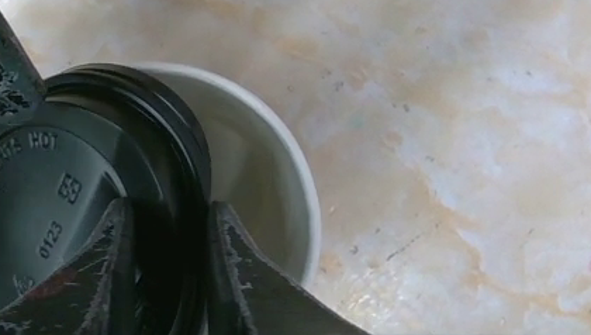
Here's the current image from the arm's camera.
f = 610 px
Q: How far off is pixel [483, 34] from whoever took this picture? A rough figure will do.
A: 0.26 meters
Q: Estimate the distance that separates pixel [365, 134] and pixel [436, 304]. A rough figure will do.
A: 0.07 meters
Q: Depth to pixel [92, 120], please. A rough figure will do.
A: 0.15 meters
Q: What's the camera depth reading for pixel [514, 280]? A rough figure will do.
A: 0.26 meters
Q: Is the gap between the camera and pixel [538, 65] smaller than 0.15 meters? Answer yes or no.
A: No
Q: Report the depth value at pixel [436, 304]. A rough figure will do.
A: 0.26 meters
